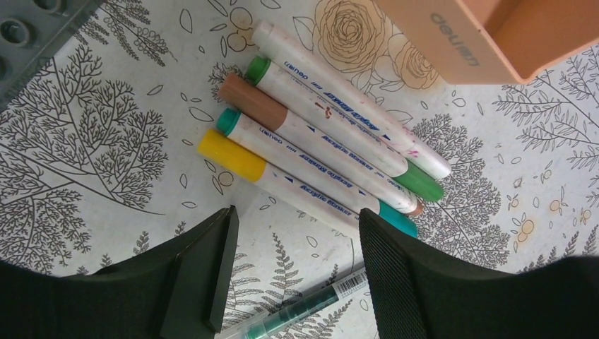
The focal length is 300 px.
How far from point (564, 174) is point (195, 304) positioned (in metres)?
0.238

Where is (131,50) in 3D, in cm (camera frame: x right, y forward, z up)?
(-7.0, 12.3, 5.0)

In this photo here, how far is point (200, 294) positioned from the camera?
94 mm

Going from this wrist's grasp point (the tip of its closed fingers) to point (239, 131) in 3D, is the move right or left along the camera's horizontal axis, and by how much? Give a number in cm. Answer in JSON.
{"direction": "left", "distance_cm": 2.5}

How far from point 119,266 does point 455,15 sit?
0.456 feet

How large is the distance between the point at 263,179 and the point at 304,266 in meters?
0.060

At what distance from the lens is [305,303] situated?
0.169m

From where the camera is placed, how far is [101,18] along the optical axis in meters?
0.118

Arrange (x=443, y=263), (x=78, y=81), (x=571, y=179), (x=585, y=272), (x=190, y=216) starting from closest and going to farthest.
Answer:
(x=585, y=272) → (x=443, y=263) → (x=78, y=81) → (x=190, y=216) → (x=571, y=179)

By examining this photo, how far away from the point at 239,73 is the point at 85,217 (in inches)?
3.75

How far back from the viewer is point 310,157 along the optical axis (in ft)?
0.484

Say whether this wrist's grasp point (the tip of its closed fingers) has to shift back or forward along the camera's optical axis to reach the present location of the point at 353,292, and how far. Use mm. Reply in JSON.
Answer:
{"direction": "forward", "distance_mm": 24}

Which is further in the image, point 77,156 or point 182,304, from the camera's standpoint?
point 77,156

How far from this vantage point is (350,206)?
0.158 m

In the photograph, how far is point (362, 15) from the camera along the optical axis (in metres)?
0.142

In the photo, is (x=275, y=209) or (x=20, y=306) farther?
(x=275, y=209)

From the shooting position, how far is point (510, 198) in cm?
19.4

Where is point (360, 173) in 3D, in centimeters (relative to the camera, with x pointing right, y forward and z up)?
(3.0, 15.2, 0.0)

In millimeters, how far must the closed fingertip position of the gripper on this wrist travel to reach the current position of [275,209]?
14

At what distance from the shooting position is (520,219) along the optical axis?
7.92 inches

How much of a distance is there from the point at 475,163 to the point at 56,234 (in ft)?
0.725

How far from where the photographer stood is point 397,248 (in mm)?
90

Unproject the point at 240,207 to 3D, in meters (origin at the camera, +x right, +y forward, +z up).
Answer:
(-0.030, 0.152, -0.017)

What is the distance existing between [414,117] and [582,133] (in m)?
0.126

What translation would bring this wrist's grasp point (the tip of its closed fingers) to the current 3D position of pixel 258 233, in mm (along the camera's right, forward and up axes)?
(-20, 9, -13)

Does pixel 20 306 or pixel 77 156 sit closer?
pixel 20 306

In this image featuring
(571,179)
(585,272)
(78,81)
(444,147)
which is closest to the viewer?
(585,272)
